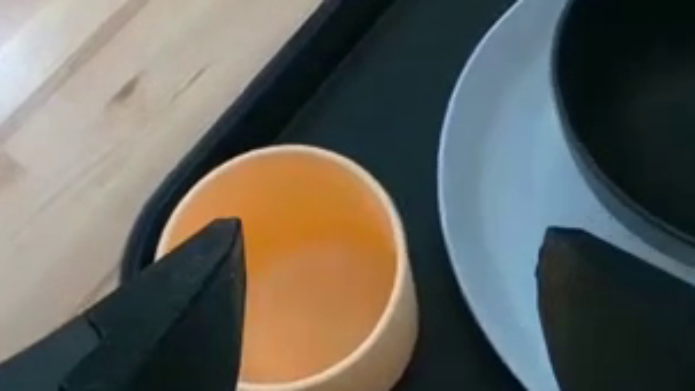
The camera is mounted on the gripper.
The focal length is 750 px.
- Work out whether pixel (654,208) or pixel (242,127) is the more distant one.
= pixel (242,127)
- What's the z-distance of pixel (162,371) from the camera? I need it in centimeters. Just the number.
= 7.0
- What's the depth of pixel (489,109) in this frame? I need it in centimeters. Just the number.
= 36.1
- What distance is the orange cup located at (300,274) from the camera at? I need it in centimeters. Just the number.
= 34.5
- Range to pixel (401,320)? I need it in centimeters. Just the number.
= 28.4
